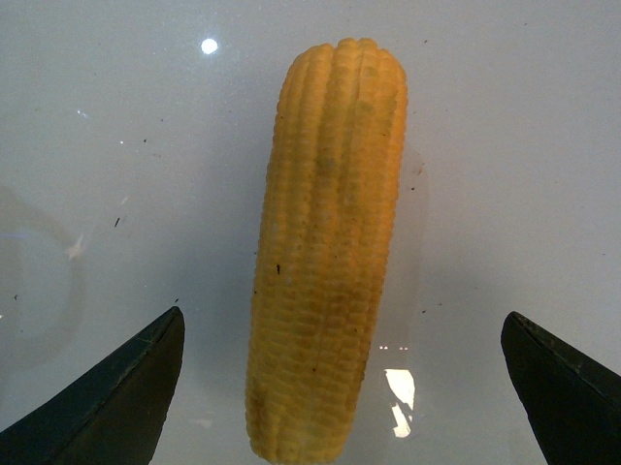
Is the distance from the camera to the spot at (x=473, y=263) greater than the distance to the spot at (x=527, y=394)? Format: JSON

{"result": true}

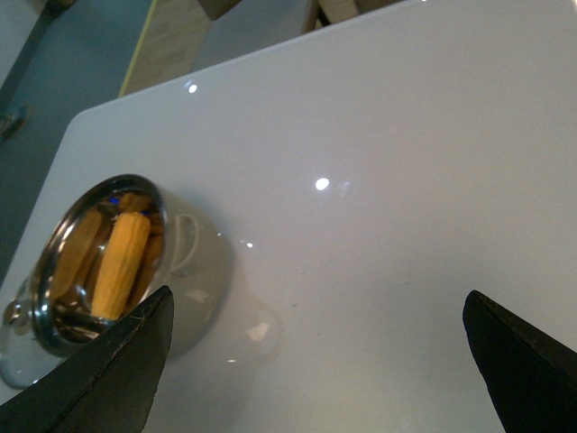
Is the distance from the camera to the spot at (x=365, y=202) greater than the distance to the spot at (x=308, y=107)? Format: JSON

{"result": false}

